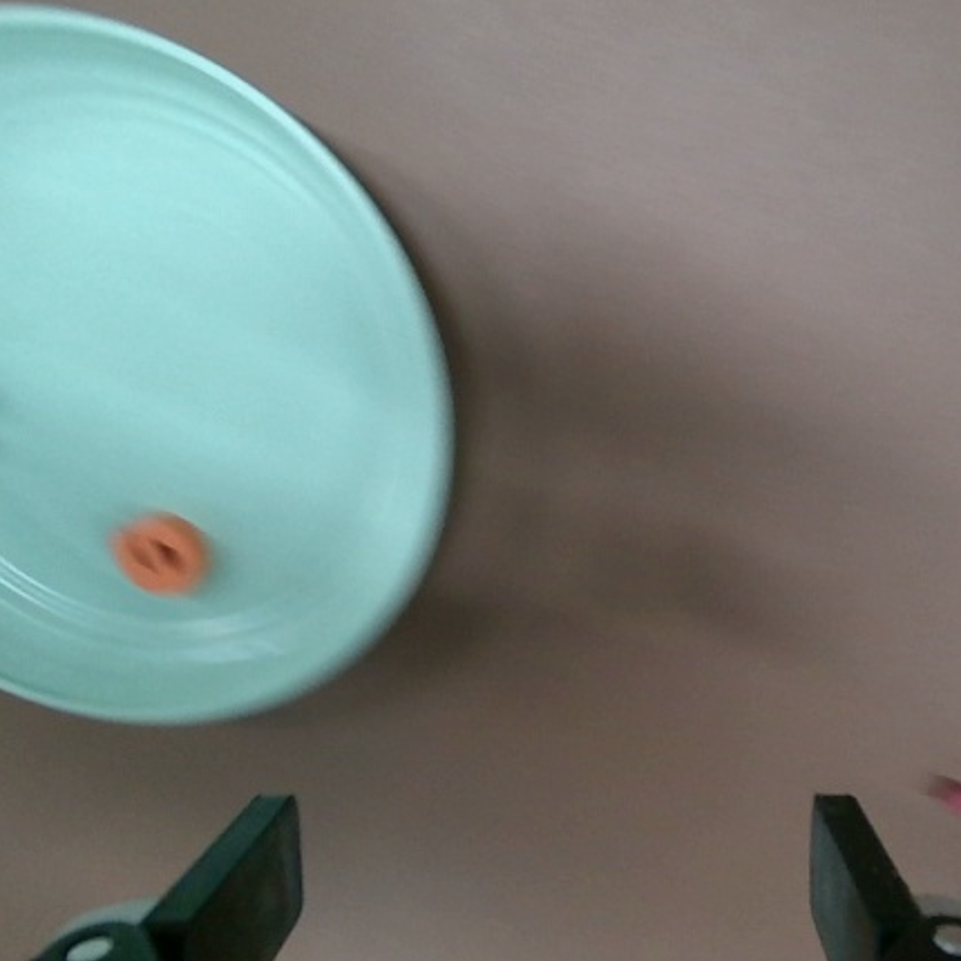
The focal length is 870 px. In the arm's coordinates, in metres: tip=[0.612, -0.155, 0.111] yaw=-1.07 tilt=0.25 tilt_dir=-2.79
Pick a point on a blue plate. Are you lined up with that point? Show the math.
Blue plate: at (166, 307)
Where the gripper would land: (592, 561)
Gap right in the image: about -0.120 m
Gap up in the image: about 0.082 m
Image right, in the arm's axes = (cos(yaw), sin(yaw)) = (cos(-1.07), sin(-1.07)) = (0.480, -0.877)
Image up, in the arm's axes = (-sin(yaw), cos(yaw)) = (0.877, 0.480)
Move = gap right * image right + gap up * image up = -0.120 * (0.480, -0.877) + 0.082 * (0.877, 0.480) = (0.014, 0.145) m
New position = tip + move = (0.612, -0.155) + (0.014, 0.145) = (0.626, -0.010) m
Distance to move = sqrt(0.014^2 + 0.145^2) = 0.146 m
Lined up (within 0.02 m)? 0.146 >= 0.02, so no
